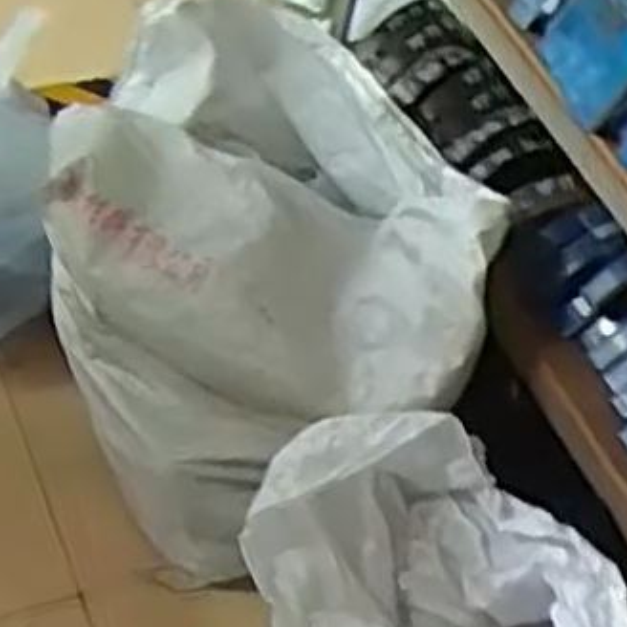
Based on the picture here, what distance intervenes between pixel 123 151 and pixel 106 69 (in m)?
0.65

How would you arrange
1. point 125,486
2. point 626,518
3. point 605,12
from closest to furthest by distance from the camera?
1. point 605,12
2. point 626,518
3. point 125,486

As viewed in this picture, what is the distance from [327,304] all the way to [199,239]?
208 millimetres

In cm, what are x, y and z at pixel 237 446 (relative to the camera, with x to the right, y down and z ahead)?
(-9.2, 16.3, 154.7)

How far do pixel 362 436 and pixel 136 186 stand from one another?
41.1 cm

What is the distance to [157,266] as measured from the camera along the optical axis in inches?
58.91

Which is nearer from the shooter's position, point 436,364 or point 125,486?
point 436,364

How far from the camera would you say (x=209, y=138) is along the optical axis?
1.68 meters

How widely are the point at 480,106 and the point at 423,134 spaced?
13.9 cm

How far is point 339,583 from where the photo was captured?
144.0 centimetres

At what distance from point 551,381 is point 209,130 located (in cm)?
54.5

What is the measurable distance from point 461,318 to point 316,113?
37.9 cm

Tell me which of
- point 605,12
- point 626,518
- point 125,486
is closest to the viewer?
point 605,12

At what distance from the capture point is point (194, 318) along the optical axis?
1.50m

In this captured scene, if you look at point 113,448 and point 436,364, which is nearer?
point 436,364

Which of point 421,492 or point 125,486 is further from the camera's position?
point 125,486

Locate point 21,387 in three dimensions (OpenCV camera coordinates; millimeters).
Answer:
(-410, 102, 1752)

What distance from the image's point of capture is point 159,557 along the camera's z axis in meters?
1.64

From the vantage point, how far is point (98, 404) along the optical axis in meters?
1.63

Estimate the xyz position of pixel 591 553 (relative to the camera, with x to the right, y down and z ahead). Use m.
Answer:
(0.264, 0.229, 1.216)

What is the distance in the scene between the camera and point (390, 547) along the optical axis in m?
1.45

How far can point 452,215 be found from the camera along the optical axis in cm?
145.0

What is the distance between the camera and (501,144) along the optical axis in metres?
1.64
